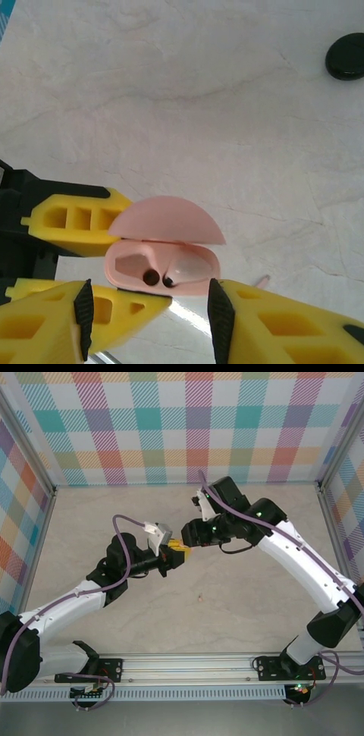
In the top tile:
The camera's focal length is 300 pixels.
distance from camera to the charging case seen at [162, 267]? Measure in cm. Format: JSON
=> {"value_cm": 12.1}
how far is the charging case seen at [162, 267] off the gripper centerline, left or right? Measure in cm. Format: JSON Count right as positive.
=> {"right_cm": 0.6}
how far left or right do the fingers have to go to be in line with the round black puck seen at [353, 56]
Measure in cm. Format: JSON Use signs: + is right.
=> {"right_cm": 21.5}
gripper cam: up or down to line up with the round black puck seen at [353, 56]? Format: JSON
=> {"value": "up"}
